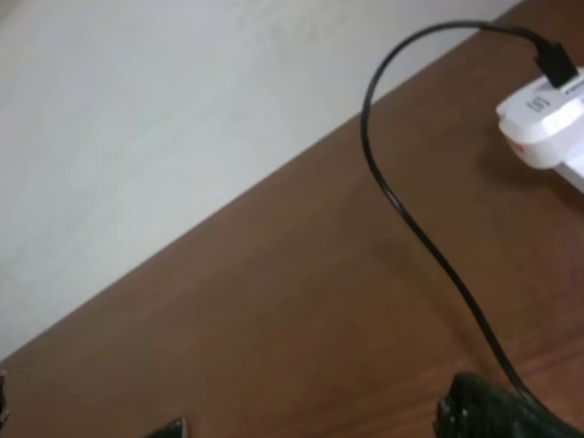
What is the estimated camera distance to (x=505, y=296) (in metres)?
0.318

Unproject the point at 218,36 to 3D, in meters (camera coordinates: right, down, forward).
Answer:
(-0.089, -0.219, 0.553)

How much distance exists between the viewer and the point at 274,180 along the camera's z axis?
2.086 ft

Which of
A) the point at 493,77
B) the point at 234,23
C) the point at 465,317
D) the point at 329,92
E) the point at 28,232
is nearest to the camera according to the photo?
the point at 465,317

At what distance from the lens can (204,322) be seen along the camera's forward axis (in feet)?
1.635

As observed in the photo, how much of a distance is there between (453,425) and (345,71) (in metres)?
0.548

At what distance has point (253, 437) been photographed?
0.351 m

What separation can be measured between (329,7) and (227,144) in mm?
209

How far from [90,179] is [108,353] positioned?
243mm

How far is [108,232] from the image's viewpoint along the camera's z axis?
26.91 inches

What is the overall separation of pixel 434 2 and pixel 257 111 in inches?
9.46

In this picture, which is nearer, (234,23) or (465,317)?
(465,317)

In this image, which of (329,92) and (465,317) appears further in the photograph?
(329,92)

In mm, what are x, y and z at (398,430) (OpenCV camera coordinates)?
(63, 128, 293)

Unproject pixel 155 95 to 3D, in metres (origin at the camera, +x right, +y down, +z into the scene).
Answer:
(-0.176, -0.158, 0.581)

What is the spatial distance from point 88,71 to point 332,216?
35.1cm

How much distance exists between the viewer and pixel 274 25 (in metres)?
0.555

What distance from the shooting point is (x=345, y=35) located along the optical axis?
1.878 ft

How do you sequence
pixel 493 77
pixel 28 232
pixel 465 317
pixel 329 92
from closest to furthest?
pixel 465 317 → pixel 493 77 → pixel 329 92 → pixel 28 232

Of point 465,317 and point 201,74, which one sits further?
point 201,74

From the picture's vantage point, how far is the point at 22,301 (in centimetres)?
73.7

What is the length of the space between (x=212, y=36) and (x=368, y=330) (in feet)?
1.274

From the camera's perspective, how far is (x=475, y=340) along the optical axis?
30.7 cm
